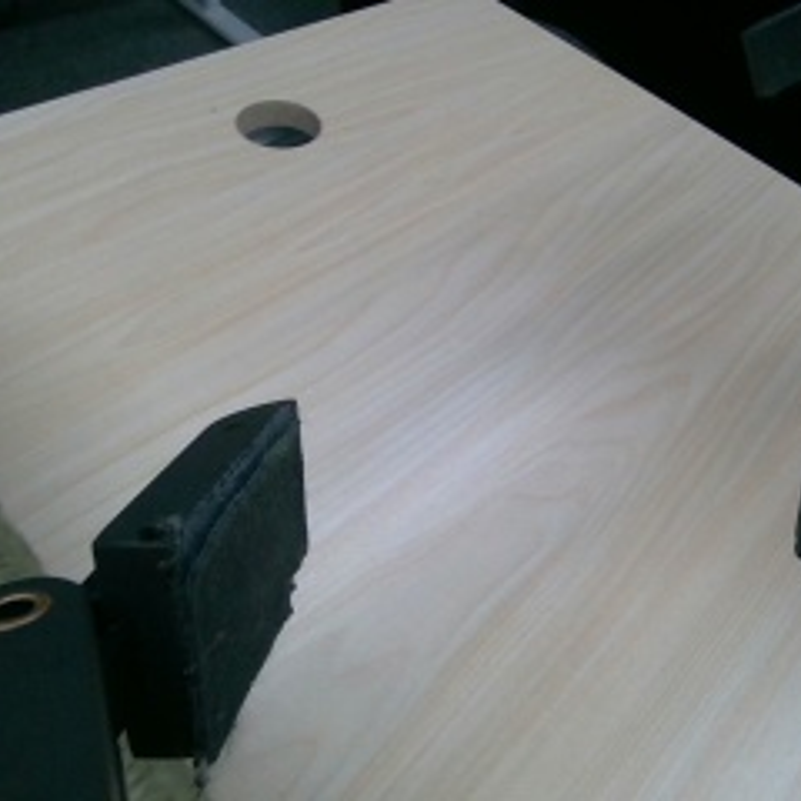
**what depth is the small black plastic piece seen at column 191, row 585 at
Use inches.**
The small black plastic piece seen at column 191, row 585 lies at roughly 2.9 inches from the camera.

